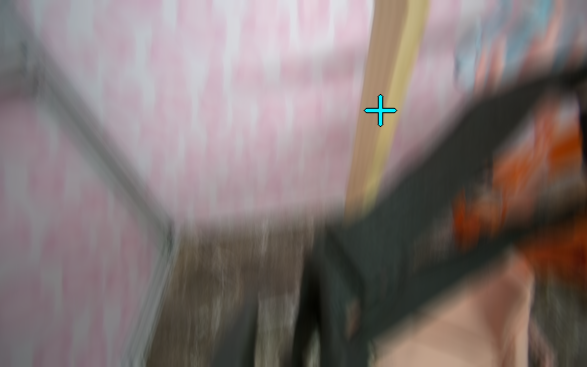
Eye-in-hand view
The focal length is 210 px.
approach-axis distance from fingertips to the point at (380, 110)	66 mm
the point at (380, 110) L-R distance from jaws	56 mm to the right
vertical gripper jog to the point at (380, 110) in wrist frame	68 mm up
